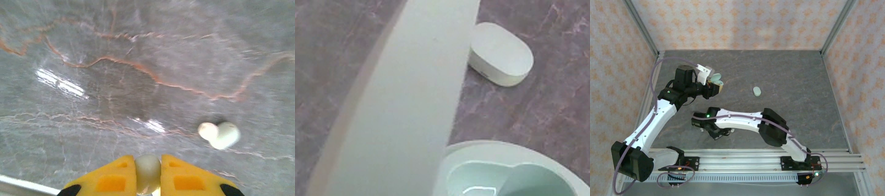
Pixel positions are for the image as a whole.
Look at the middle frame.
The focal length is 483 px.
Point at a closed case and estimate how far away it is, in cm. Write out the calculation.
Pixel: (502, 54)
Opposite edges: (483, 76), (512, 34)
Size in the image = sqrt((512 - 483)**2 + (76 - 34)**2) = 51 px
Actual size ~ 4.4 cm
Distance from the camera = focal length * actual size / size in the image = 483 * 4.4 / 51 = 41.7 cm
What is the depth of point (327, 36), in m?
0.378
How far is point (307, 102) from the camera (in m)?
0.347
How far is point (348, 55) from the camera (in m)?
0.376
